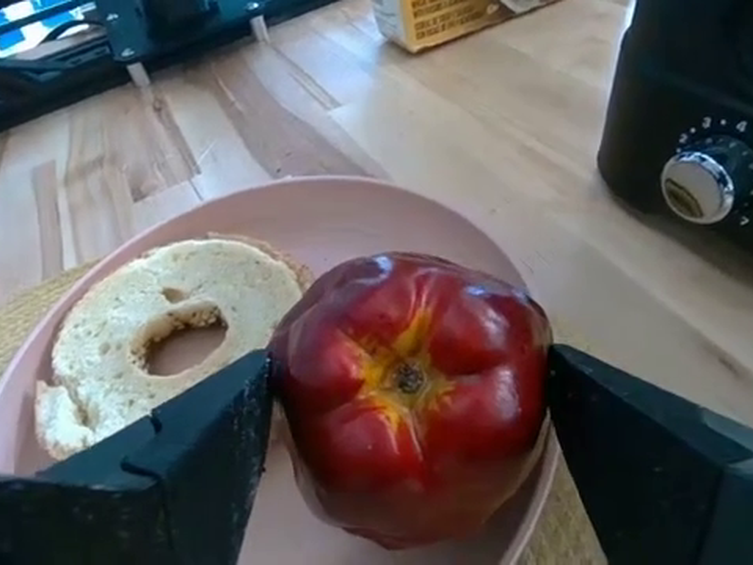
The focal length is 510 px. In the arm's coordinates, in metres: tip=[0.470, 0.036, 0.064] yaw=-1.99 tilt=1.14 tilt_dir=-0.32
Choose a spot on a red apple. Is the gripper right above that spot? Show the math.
Red apple: pixel (407, 393)
Going straight down, the gripper lands at: (412, 370)
Error right in the image ~ 0.000 m
Error up in the image ~ -0.009 m
Image right, in the arm's axes = (cos(yaw), sin(yaw)) = (cos(-1.99), sin(-1.99)) = (-0.407, -0.913)
Image up, in the arm's axes = (-sin(yaw), cos(yaw)) = (0.913, -0.407)
Move = error right * image right + error up * image up = 0.000 * (-0.407, -0.913) + (-0.009) * (0.913, -0.407) = (-0.008, 0.004) m
Goal = tip + move = (0.470, 0.036) + (-0.008, 0.004) = (0.462, 0.040) m
Distance to move = sqrt((-0.008)**2 + 0.004**2) = 0.009 m
Lined up (within 0.02 m)? 0.009 < 0.02, so yes
